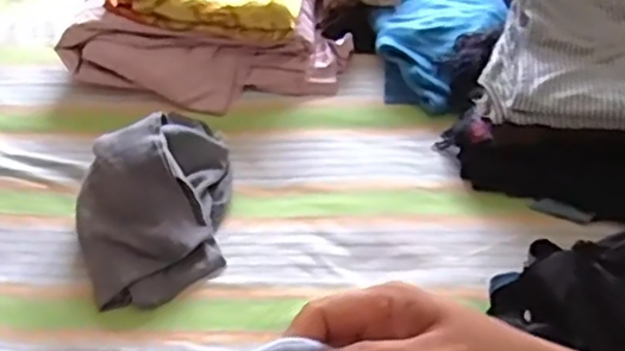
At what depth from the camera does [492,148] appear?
112.2cm

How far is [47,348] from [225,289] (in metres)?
0.26

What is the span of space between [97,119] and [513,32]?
703 mm

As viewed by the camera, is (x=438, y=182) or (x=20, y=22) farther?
(x=20, y=22)

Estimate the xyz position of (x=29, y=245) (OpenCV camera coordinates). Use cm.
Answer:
(-43.4, 10.8, 103.3)

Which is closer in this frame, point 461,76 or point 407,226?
point 407,226

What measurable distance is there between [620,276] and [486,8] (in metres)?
0.69

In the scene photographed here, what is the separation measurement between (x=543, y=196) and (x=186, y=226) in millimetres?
543

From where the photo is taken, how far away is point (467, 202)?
3.586 feet

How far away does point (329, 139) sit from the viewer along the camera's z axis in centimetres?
121.6

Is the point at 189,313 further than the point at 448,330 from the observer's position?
Yes

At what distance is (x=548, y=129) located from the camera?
1056mm

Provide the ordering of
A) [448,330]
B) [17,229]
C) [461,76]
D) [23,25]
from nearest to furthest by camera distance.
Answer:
[448,330], [17,229], [461,76], [23,25]

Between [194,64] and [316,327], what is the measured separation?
38.55 inches

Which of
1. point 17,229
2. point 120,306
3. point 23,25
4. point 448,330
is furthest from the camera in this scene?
point 23,25

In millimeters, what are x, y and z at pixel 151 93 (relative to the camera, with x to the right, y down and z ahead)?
(-286, -146, 1223)

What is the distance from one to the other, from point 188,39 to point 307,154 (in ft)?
1.00

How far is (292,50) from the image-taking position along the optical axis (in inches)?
50.79

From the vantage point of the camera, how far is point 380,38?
51.05 inches

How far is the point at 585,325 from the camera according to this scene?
83.3 centimetres

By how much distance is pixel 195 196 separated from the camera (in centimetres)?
102.0

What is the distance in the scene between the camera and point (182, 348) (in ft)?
2.99

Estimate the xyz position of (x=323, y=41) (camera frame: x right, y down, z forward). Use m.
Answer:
(0.017, -0.251, 1.329)
